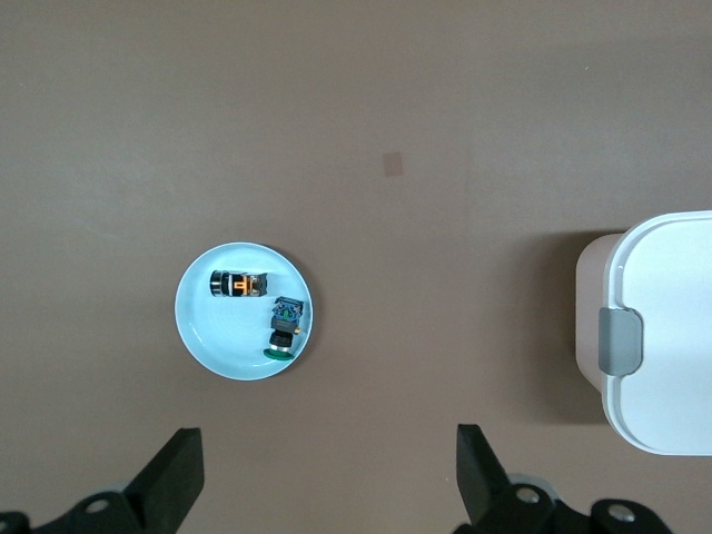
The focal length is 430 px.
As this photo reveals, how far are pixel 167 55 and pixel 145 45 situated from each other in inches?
1.28

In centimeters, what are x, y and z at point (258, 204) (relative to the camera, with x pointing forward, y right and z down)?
(57.2, -13.4, -9.0)

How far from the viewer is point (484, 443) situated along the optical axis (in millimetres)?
132

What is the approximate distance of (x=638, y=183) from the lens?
537 mm

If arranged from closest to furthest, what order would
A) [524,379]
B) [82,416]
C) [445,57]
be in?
1. [445,57]
2. [524,379]
3. [82,416]

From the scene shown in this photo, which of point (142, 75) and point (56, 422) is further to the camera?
point (56, 422)

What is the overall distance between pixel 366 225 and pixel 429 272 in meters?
0.10

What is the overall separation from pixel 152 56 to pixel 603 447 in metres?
0.79

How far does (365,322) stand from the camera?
57.9cm

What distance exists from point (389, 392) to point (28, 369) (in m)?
0.52

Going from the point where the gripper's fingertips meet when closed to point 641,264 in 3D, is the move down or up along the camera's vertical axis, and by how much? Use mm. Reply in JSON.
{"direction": "up", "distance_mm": 69}

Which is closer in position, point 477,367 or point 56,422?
point 477,367

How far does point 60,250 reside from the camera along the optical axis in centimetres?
59.7

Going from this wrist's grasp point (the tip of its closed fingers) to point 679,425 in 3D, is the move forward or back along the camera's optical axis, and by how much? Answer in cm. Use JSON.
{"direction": "forward", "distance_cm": 24.7}

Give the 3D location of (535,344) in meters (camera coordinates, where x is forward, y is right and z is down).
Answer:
(0.566, 0.232, 0.096)

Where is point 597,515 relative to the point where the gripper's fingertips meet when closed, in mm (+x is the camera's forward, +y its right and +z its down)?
(-68, 64, -7)

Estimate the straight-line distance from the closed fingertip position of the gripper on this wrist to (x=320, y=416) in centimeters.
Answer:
45.6

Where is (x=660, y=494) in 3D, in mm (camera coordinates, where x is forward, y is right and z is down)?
(575, 404, 299)

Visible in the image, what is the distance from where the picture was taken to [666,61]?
0.52 metres

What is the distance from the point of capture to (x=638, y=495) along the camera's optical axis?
1.892 feet

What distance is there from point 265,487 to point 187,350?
225mm

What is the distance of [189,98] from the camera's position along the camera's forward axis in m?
0.56

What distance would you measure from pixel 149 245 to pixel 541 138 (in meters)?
0.54

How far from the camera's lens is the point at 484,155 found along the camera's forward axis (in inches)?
21.50

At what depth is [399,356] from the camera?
581 mm

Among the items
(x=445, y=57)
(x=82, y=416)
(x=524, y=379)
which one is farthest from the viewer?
(x=82, y=416)

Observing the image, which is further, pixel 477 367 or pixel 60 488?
pixel 60 488
